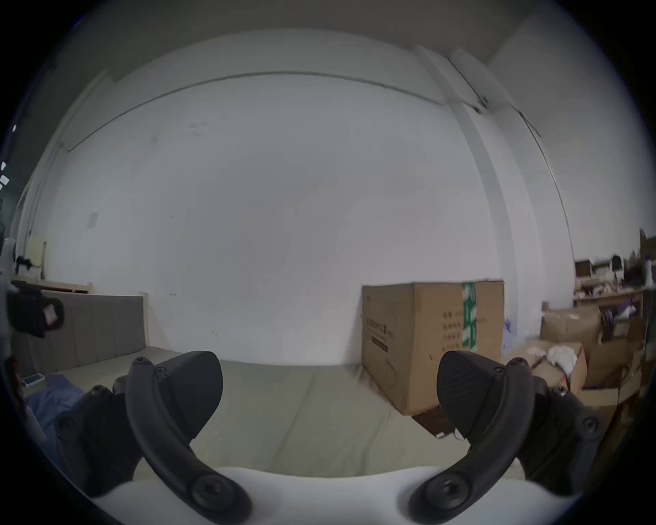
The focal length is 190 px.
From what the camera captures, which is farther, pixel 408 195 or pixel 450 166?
pixel 450 166

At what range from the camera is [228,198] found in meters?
1.197

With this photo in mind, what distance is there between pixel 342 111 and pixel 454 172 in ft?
4.098

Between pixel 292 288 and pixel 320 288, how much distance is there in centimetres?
16.9

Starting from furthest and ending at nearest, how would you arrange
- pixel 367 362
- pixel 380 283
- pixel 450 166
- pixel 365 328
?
pixel 450 166, pixel 380 283, pixel 365 328, pixel 367 362

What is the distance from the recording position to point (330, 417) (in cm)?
60.6

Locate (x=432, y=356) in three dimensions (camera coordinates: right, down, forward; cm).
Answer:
(36.9, 33.3, 57.2)

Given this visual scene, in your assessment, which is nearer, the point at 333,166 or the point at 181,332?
the point at 181,332

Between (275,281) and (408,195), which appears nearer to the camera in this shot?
(275,281)

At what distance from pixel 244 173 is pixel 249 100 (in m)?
1.015

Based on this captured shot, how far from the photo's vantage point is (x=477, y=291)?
2.126ft

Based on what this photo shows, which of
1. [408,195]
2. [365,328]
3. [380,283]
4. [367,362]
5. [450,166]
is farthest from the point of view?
[450,166]

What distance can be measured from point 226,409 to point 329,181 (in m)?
1.443

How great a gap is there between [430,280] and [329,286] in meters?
0.750

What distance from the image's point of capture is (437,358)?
572 mm

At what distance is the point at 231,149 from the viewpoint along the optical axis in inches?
49.93

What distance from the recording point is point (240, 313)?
108.4cm

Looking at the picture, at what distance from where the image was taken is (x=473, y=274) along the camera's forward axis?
4.476 ft

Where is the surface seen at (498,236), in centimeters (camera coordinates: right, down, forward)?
(177.5, -27.1, 149.0)

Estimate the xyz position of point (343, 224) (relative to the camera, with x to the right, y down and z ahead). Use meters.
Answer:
(0.107, -0.259, 1.274)

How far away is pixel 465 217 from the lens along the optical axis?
1452 mm

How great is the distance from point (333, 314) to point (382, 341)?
40.2 cm

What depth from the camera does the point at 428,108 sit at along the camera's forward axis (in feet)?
5.696
